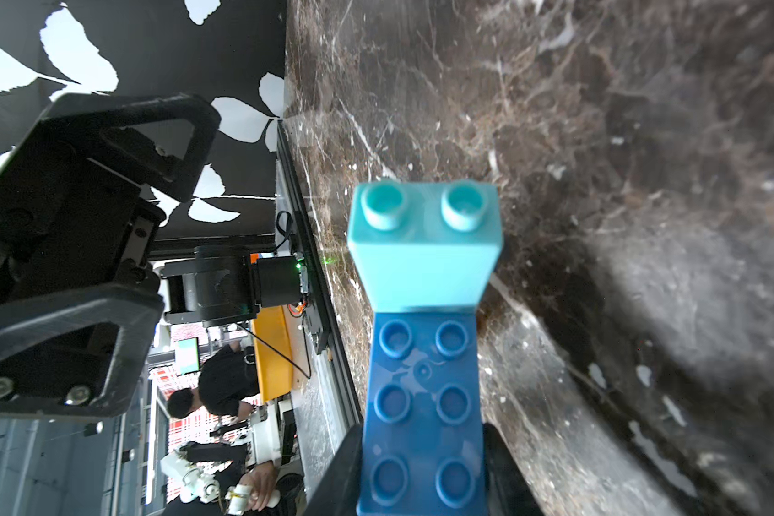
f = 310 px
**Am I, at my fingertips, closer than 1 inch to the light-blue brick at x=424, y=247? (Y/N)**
N

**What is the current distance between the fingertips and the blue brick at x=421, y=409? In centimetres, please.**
2.0 centimetres

